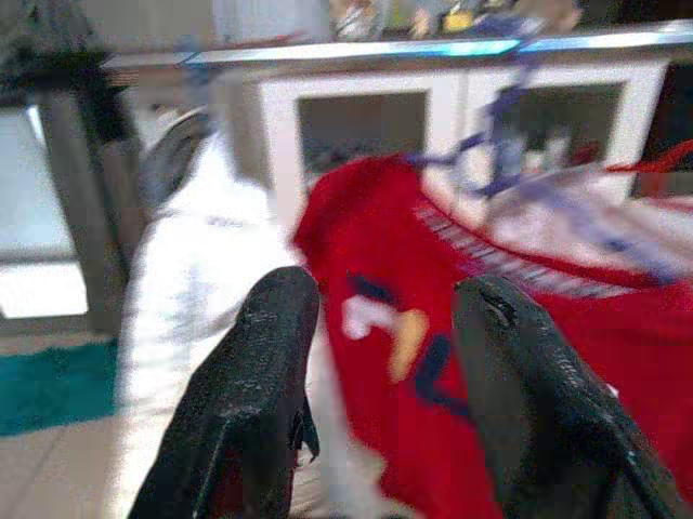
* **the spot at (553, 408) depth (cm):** 6
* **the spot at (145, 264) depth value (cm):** 25
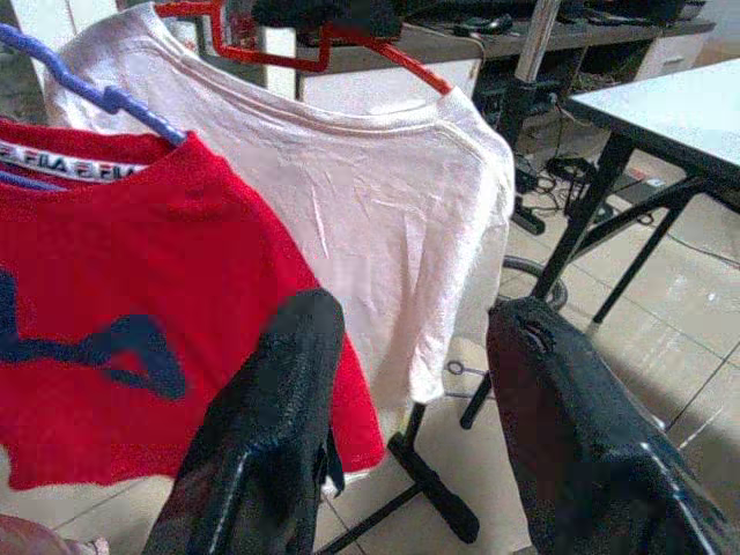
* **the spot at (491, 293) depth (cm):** 39
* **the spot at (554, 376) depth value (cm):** 7
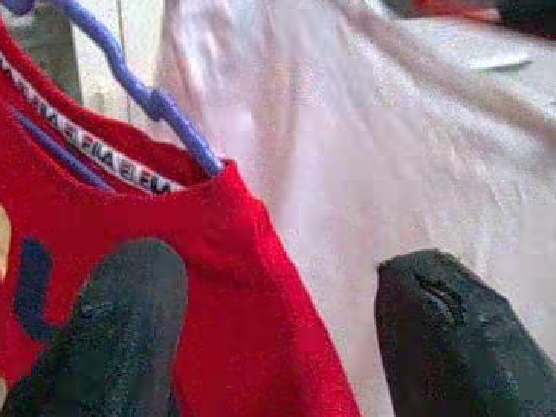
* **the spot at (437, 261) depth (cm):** 9
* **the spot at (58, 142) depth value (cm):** 25
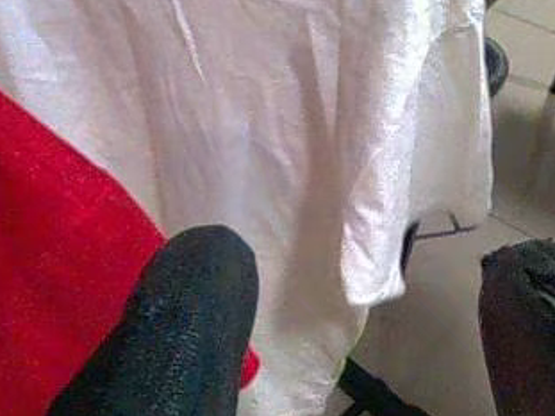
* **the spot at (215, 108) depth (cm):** 42
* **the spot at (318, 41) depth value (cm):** 38
